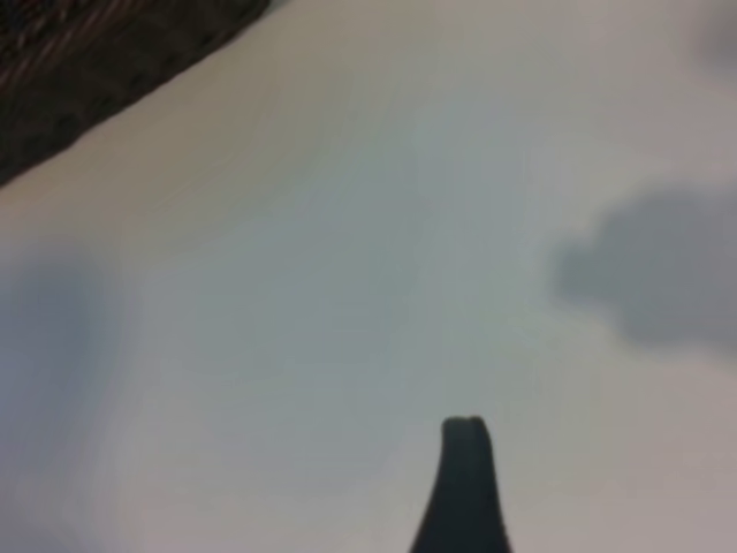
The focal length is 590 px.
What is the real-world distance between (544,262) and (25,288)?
0.990 feet

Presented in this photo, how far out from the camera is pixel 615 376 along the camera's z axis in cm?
27.5

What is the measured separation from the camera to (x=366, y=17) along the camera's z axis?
365mm

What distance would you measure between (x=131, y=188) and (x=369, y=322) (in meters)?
0.174

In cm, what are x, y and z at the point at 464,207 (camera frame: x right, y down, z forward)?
(5.0, -3.0, 31.7)

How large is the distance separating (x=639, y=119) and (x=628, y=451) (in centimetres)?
16.7

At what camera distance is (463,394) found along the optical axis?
289 millimetres

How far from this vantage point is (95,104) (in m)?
0.372

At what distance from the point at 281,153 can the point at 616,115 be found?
18.7 centimetres

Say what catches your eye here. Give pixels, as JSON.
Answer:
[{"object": "basket", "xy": [81, 58]}]

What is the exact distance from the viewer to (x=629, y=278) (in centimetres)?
28.6

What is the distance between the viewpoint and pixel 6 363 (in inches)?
13.61

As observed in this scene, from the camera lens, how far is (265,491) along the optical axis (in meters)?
0.295

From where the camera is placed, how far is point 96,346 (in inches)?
13.31

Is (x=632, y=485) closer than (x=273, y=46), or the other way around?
(x=632, y=485)

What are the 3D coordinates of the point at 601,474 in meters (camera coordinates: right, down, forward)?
(0.102, 0.094, 0.266)
